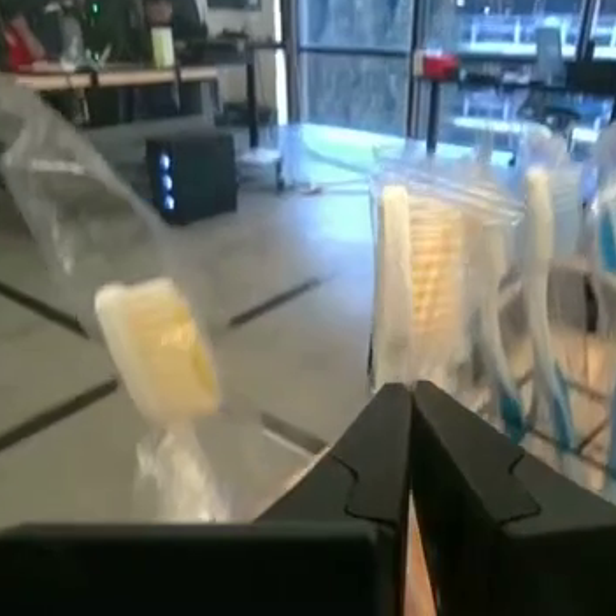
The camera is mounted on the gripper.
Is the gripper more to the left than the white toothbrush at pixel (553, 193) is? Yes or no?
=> Yes
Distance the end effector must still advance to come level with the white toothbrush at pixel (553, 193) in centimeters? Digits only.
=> 7.3
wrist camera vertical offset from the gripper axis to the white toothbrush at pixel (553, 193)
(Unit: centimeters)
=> up 2.9
